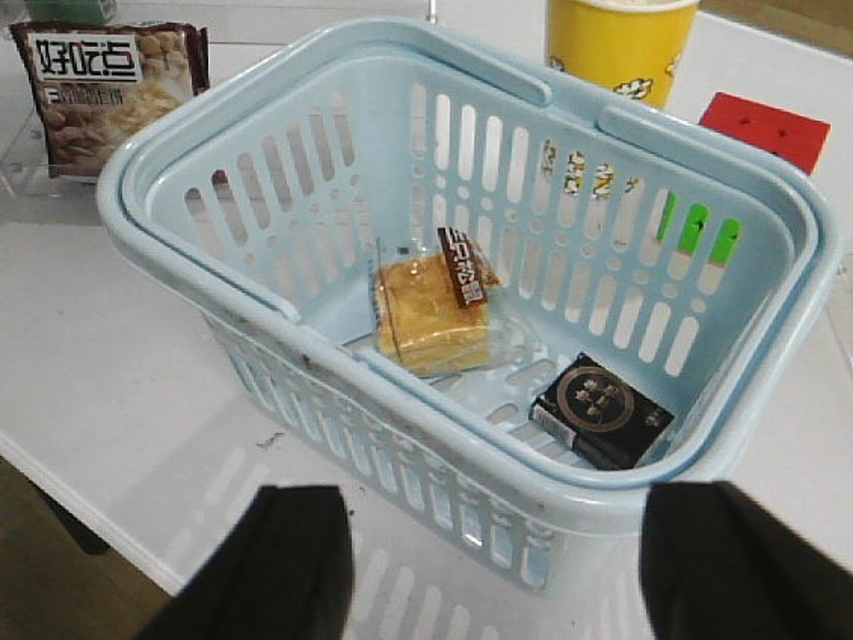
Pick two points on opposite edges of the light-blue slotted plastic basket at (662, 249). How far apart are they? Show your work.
True size ≈ 25.5 cm
Edge pixels: (329, 454), (572, 79)
Apparent size = √((572 - 329)² + (454 - 79)²) = 447 px
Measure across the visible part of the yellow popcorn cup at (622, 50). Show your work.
True size ≈ 9.8 cm
Edge pixels: (545, 50), (683, 50)
Apparent size = 683 - 545 = 138 px
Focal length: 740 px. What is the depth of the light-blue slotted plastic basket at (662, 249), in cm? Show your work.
Depth = focal length × true size / apparent size = 740 × 25.5 / 447 = 42.2 cm
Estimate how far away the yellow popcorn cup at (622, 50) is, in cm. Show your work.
Depth = focal length × true size / apparent size = 740 × 9.8 / 138 = 52.6 cm
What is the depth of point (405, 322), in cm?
46.4
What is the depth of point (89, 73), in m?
0.55
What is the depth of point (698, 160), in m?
0.38
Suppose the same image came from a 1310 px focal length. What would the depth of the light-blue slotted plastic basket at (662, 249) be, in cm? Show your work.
Depth = focal length × true size / apparent size = 1310 × 25.5 / 447 = 74.7 cm
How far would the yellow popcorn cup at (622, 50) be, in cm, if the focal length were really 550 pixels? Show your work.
Depth = focal length × true size / apparent size = 550 × 9.8 / 138 = 39.1 cm
